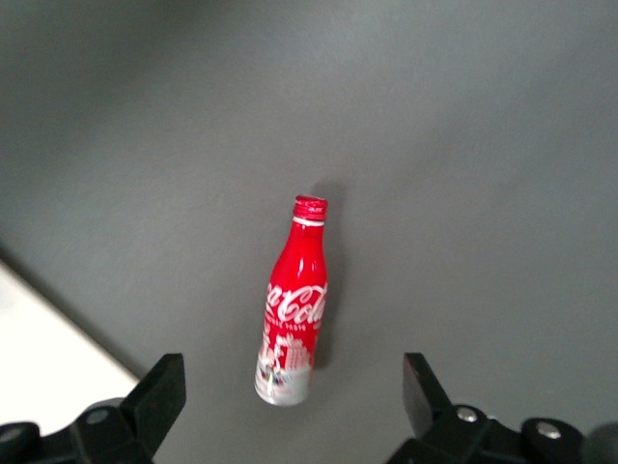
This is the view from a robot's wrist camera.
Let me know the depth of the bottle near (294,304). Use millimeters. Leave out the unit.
293
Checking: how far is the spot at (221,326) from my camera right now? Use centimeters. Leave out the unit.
36.0
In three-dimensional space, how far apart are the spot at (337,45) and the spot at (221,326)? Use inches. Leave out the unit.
10.8
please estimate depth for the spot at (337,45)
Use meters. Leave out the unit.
0.307
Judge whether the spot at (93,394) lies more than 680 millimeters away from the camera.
No
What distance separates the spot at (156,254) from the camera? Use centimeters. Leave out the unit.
34.5
